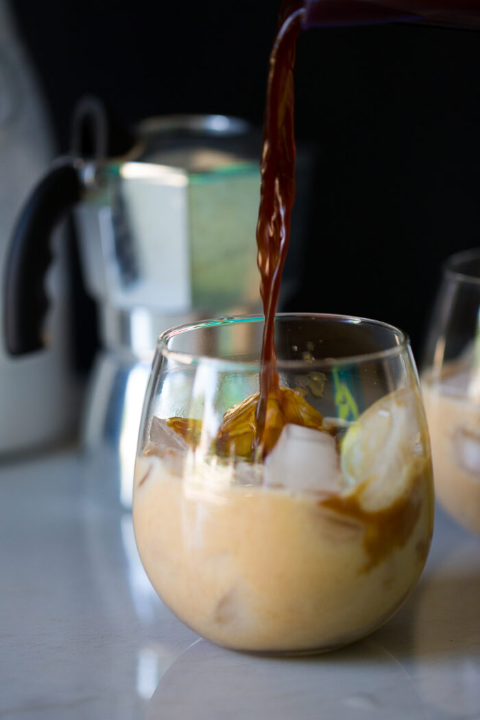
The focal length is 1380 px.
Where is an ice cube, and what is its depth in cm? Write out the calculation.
Location: (382, 450)
Edges: (364, 509), (403, 389)
Size in pixels = √((403 - 364)² + (509 - 389)²) = 126 px
Real size ≈ 4.0 cm
Depth = focal length × real size / size in pixels = 1380 × 4.0 / 126 = 43.8 cm
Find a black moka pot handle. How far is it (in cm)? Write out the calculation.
Location: (34, 258)
Edges: (12, 354), (57, 164)
Size in pixels = √((57 - 12)² + (354 - 164)²) = 195 px
Real size ≈ 8.5 cm
Depth = focal length × real size / size in pixels = 1380 × 8.5 / 195 = 60.2 cm
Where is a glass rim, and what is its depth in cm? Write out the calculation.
Location: (280, 364)
Edges: (157, 345), (409, 343)
Size in pixels = √((409 - 157)² + (345 - 343)²) = 252 px
Real size ≈ 8.2 cm
Depth = focal length × real size / size in pixels = 1380 × 8.2 / 252 = 44.9 cm
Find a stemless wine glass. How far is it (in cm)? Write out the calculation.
Location: (291, 493)
Edges: (277, 651), (291, 315)
Size in pixels = √((291 - 277)² + (651 - 315)²) = 336 px
Real size ≈ 10.8 cm
Depth = focal length × real size / size in pixels = 1380 × 10.8 / 336 = 44.4 cm
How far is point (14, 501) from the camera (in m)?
0.630
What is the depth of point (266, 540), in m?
0.429
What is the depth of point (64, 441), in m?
0.722
